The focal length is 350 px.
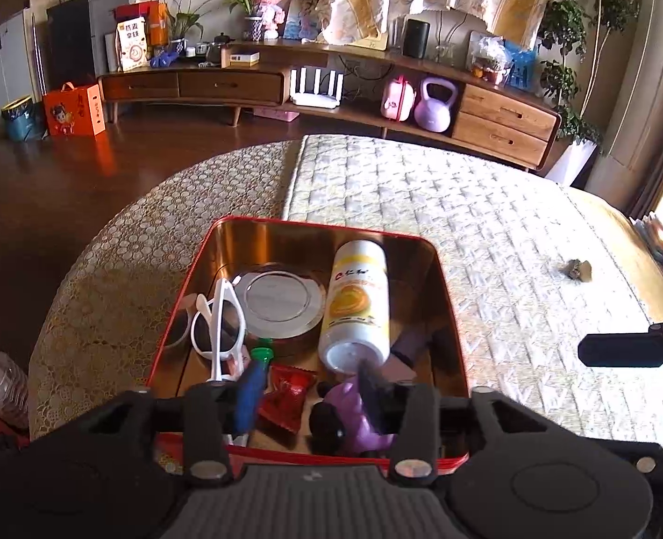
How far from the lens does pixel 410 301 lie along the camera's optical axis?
0.301m

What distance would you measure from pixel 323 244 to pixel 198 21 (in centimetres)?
209.4

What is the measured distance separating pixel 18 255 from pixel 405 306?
1.415 metres

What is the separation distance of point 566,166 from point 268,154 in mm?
1687

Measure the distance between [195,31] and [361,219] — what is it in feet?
6.620

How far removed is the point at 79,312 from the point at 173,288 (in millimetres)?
98

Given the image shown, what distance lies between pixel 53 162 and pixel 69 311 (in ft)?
6.060

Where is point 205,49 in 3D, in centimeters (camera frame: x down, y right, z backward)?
(-121.5, -66.6, -155.7)

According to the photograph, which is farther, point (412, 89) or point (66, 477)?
point (412, 89)

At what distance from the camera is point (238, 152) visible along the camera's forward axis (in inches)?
19.91

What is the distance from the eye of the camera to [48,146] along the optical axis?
1.572m

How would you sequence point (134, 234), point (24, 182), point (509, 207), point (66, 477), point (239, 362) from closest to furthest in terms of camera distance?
point (66, 477) → point (239, 362) → point (134, 234) → point (509, 207) → point (24, 182)

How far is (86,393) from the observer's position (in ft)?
0.693

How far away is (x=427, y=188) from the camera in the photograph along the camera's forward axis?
0.479 metres

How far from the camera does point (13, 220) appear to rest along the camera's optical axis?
107.5 centimetres

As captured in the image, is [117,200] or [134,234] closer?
[134,234]

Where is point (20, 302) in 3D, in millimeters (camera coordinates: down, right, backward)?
(96, -1021, -809)

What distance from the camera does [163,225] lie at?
0.365 meters

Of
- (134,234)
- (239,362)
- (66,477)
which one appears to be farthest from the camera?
(134,234)

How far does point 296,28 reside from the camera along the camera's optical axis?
5.069 feet

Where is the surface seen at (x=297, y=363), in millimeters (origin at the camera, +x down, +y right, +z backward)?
(69, -25, -249)

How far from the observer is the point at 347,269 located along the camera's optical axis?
0.260m

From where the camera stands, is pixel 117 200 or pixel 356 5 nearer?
pixel 117 200
